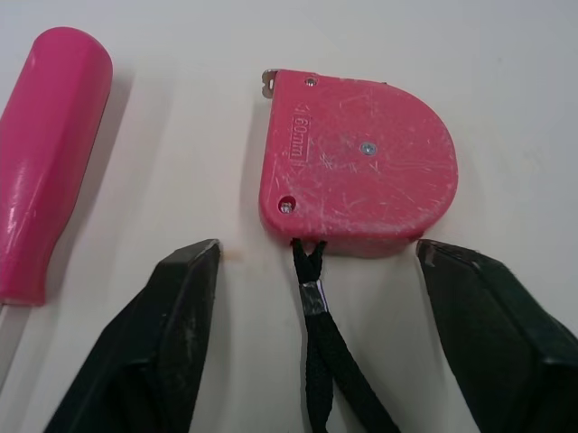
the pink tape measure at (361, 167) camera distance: 10 centimeters
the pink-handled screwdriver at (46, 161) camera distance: 9 centimeters
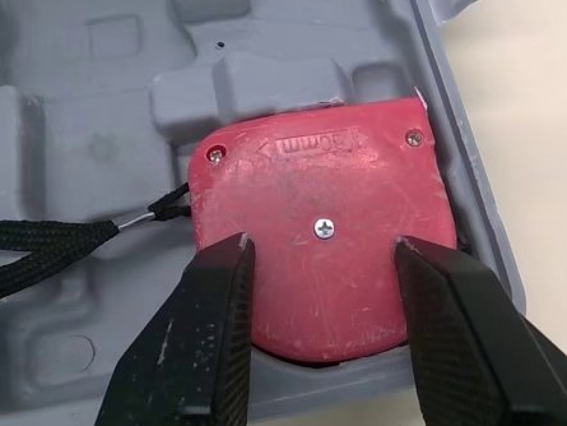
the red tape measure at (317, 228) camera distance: 10 centimeters
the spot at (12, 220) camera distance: 11 centimeters
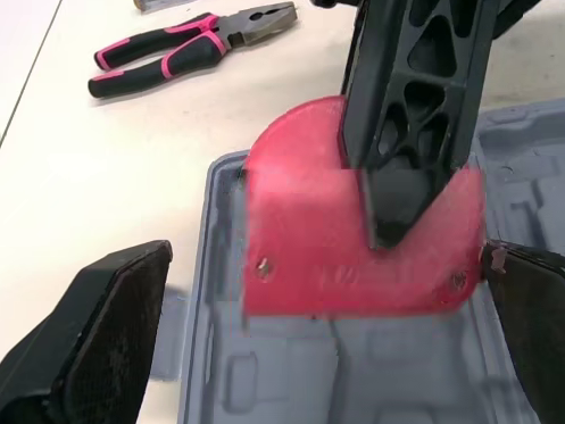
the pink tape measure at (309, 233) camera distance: 10 centimeters
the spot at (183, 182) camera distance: 26 centimeters
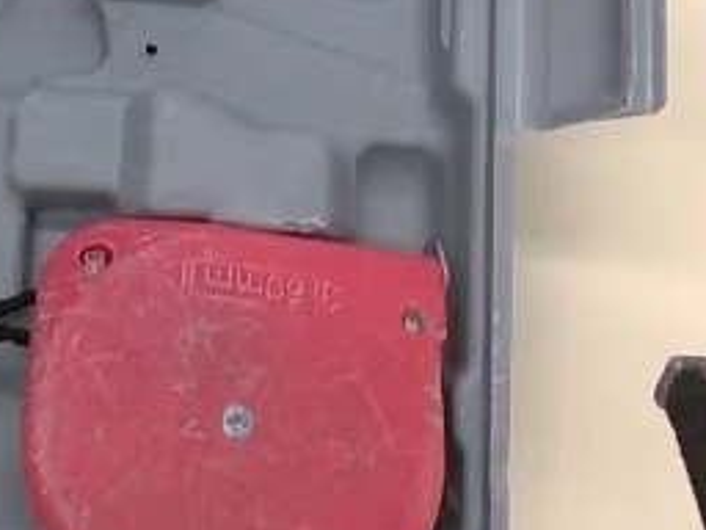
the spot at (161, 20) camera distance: 16 centimeters
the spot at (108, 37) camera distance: 16 centimeters
